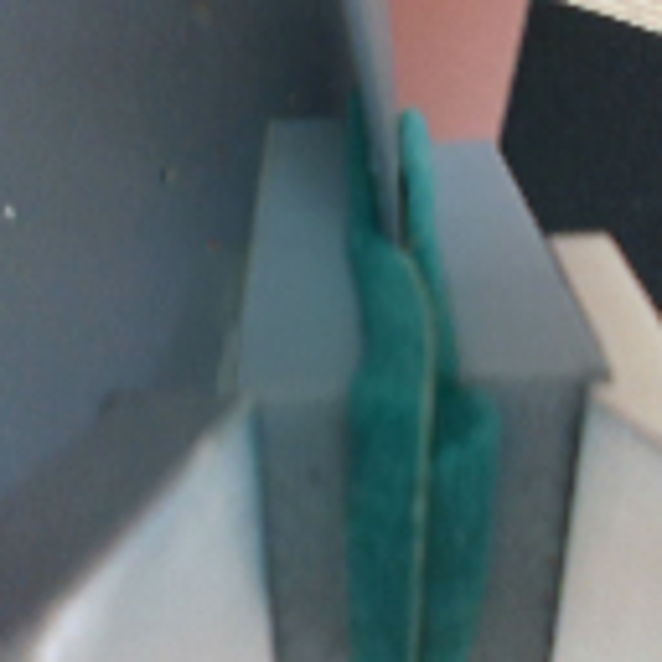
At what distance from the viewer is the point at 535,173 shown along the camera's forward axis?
0.18 metres

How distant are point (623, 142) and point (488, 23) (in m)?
0.06

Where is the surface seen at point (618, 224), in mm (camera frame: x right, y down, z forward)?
(83, -24, 184)

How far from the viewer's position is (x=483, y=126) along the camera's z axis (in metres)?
0.14

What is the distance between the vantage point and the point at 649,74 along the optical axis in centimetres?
17.0

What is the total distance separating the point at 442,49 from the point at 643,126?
0.07 meters

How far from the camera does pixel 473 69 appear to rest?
13.7cm

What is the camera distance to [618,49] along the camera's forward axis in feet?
0.55

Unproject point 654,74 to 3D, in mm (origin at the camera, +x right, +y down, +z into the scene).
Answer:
(87, -53, 170)

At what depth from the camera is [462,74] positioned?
137mm

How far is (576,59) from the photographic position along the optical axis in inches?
6.59

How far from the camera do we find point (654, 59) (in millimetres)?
169

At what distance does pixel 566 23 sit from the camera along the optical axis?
0.539 feet

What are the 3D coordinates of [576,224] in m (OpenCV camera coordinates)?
(0.071, -0.024, 0.183)
